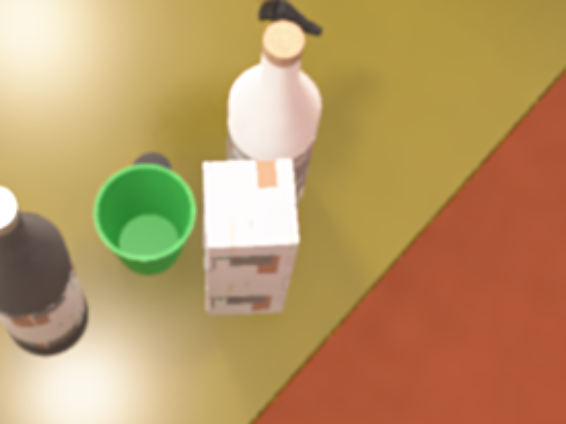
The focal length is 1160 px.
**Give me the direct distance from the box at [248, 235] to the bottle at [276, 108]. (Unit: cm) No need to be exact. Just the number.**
11

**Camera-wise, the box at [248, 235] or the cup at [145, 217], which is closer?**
box

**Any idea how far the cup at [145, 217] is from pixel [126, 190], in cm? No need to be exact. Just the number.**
6

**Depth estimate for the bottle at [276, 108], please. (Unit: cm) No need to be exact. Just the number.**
92

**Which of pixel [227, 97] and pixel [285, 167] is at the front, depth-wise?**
pixel [285, 167]

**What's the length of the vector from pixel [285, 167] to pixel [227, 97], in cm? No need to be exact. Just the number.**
27

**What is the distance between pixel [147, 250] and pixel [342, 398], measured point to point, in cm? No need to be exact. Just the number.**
98

